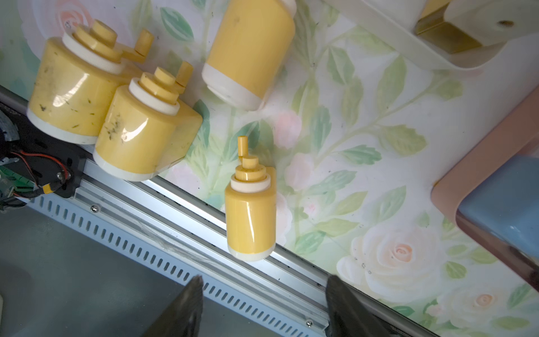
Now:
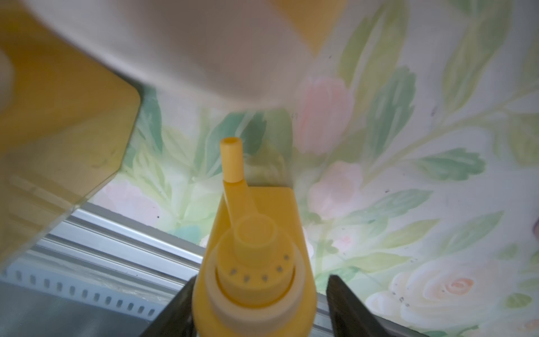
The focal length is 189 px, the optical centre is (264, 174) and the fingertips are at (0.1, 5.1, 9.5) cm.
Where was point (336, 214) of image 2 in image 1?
[302, 187]
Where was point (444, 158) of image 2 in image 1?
[356, 150]
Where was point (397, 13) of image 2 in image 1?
[313, 84]
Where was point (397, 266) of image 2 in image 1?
[351, 231]
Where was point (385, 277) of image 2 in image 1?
[345, 241]
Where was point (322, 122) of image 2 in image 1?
[287, 131]
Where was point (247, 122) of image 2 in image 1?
[251, 130]
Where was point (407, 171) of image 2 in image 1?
[337, 158]
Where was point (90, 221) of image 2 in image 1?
[157, 190]
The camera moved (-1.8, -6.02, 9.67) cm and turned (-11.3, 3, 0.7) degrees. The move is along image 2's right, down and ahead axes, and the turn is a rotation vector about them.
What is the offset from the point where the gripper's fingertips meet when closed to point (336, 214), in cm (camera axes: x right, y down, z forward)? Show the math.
Match in image 1: (302, 187)
Lens distortion: small
Corrected for the turn = (302, 187) rotated by (11.3, -3, -0.7) degrees = (292, 149)
Disparity in y = 149 - 214 = -65 px
Pixels from centre = 149 - 174 = -25 px
Depth = (focal length × move down - pixels from centre × move ahead) / disparity = (189 × (-6.02) - (-25) × 9.67) / (-65) = (-1137.78 - (-241.75)) / (-65) = -896.03 / (-65) = 13.8 cm
Right of the camera ≈ 5.2 cm
Down from the camera ≈ 2.7 cm
Offset = (right, down, depth) - fingertips = (5.2, 2.7, 13.8) - (0.1, 5.1, 9.5) = (5.1, -2.4, 4.3) cm
Between the fingers? no
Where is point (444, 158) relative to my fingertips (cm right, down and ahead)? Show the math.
Match in image 1: (356, 150)
Lens distortion: small
Corrected for the turn = (356, 150) rotated by (11.3, -3, -0.7) degrees = (347, 111)
Disparity in x = 347 - 444 = -97 px
Pixels from centre = 347 - 264 = 83 px
Depth = (focal length × move right - pixels from centre × move ahead) / disparity = (189 × (-1.8) - 83 × 9.67) / (-97) = (-340.2 - 802.61) / (-97) = -1142.81 / (-97) = 11.8 cm
Right of the camera = (x - centre x) × depth / focal length = (444 - 264) × 11.8 / 189 = 11.2 cm
Down from the camera = (y - centre y) × depth / focal length = (158 - 174) × 11.8 / 189 = -1.0 cm
Offset = (right, down, depth) - fingertips = (11.2, -1.0, 11.8) - (0.1, 5.1, 9.5) = (11.1, -6.1, 2.3) cm
Between the fingers? no
